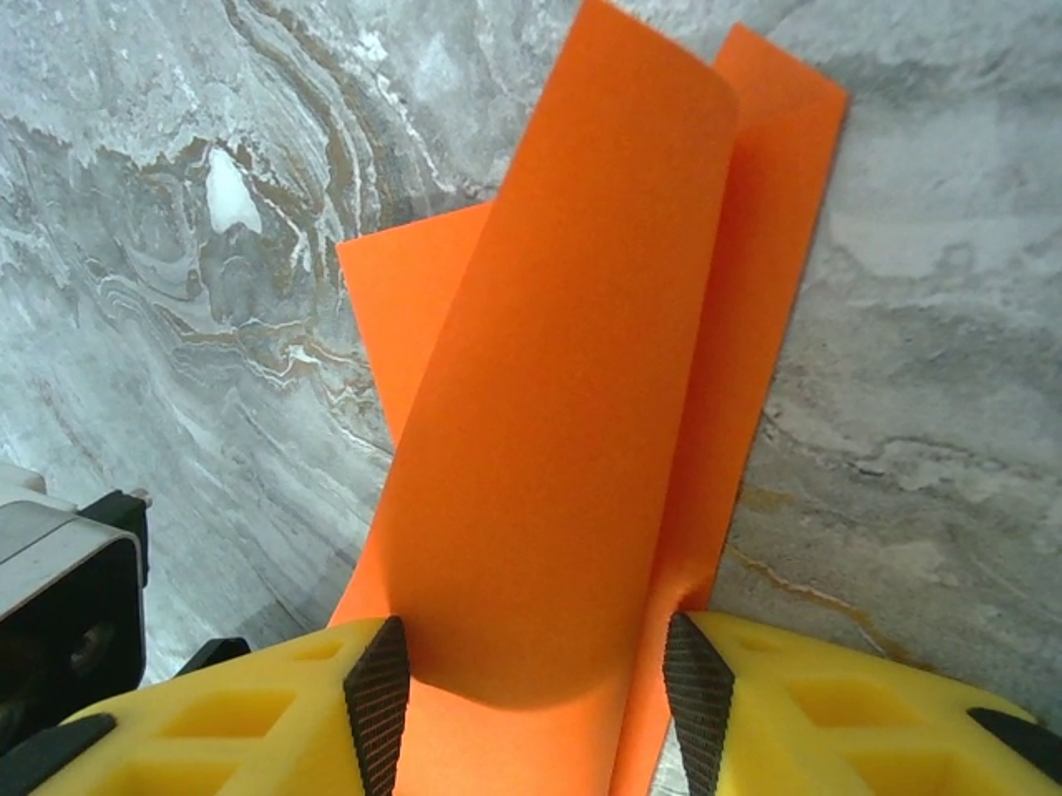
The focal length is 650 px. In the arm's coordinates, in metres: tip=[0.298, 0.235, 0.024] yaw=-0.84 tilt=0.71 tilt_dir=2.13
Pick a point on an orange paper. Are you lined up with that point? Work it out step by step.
Orange paper: pixel (581, 415)
Going straight down, the gripper lands at: (540, 643)
Offset right in the image ≈ 0.009 m
Offset up in the image ≈ 0.038 m
Image right, in the arm's axes = (cos(yaw), sin(yaw)) = (cos(-0.84), sin(-0.84)) = (0.667, -0.745)
Image up, in the arm's axes = (-sin(yaw), cos(yaw)) = (0.745, 0.667)
Move = offset right · image right + offset up · image up = 0.009 · (0.667, -0.745) + 0.038 · (0.745, 0.667) = (0.034, 0.019) m
New position = tip + move = (0.298, 0.235) + (0.034, 0.019) = (0.332, 0.254) m
Length of the move = √(0.034² + 0.019²) = 0.039 m
Lined up (within 0.02 m)? 0.039 ≥ 0.02, so no
